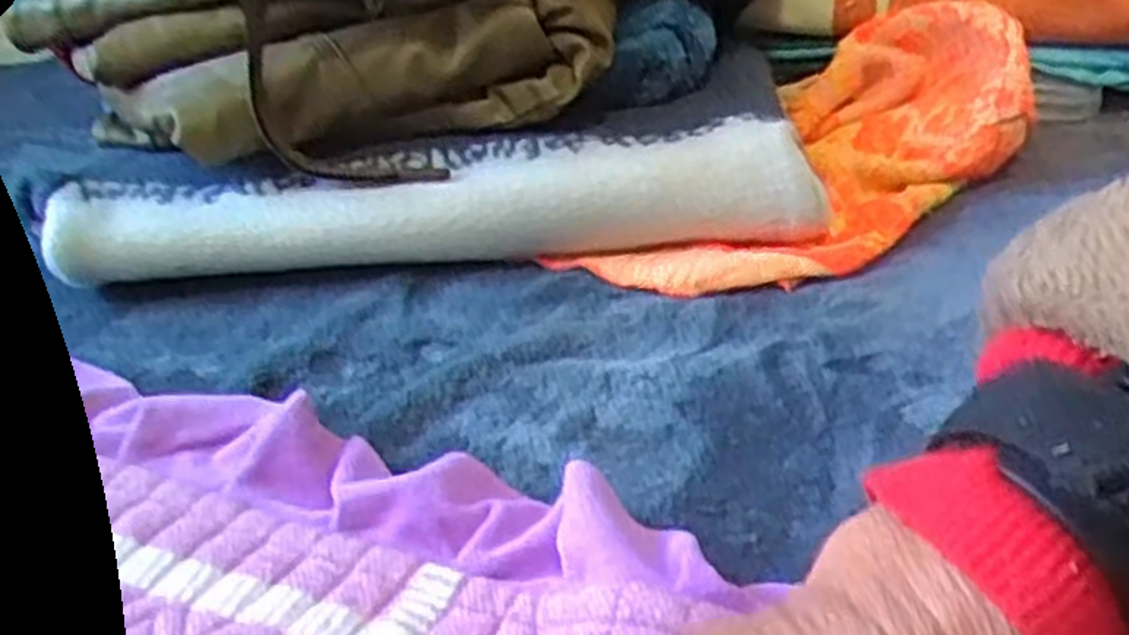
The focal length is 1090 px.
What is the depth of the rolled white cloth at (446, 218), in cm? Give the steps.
Endpoints: (39, 233), (813, 173)
True span ≈ 36.1 cm
Apparent span = sqrt((813 - 39)^2 + (233 - 173)^2) = 776 px
Depth = focal length * true span / apparent span = 1090 * 36.1 / 776 = 50.7 cm
